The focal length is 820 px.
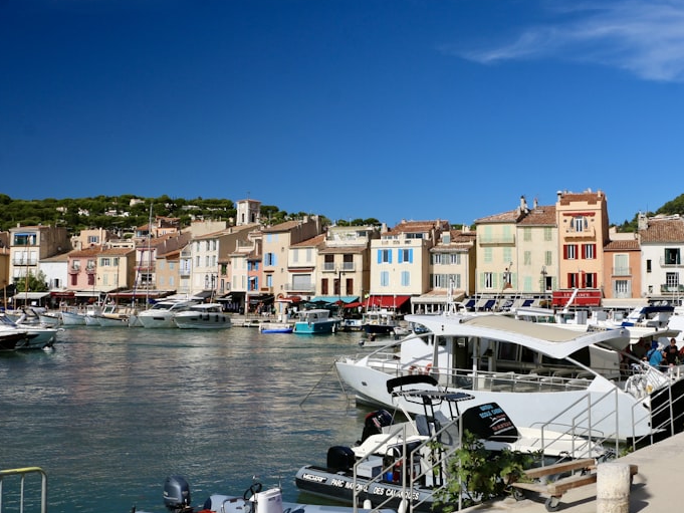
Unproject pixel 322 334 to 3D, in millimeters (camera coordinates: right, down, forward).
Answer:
(-1496, 6291, 66238)

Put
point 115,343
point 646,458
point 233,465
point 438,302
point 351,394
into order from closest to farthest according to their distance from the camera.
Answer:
point 646,458 → point 233,465 → point 351,394 → point 115,343 → point 438,302

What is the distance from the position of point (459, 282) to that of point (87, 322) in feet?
115

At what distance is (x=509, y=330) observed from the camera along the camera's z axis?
63.8ft

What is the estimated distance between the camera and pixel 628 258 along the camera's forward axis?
62876mm

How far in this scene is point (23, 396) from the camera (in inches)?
1189

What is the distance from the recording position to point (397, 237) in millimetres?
73376

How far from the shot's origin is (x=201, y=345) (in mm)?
54662

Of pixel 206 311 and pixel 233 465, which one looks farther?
pixel 206 311

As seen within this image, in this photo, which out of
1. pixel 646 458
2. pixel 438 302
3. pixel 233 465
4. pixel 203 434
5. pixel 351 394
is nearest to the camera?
pixel 646 458

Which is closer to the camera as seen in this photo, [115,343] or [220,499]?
[220,499]

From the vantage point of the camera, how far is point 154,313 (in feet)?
243

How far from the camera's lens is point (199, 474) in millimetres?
17745

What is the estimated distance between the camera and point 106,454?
1977 centimetres

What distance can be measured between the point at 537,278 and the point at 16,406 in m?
47.4

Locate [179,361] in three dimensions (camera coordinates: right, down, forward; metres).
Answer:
(-8.46, 5.50, 43.66)

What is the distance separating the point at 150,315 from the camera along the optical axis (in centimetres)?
7399

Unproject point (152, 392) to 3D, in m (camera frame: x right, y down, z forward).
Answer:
(-7.02, 5.03, 31.15)

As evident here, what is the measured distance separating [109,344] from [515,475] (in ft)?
163

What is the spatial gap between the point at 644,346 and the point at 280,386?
1479 cm

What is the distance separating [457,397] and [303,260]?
66.1m

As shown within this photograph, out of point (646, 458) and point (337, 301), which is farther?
point (337, 301)

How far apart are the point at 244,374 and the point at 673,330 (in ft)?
61.9
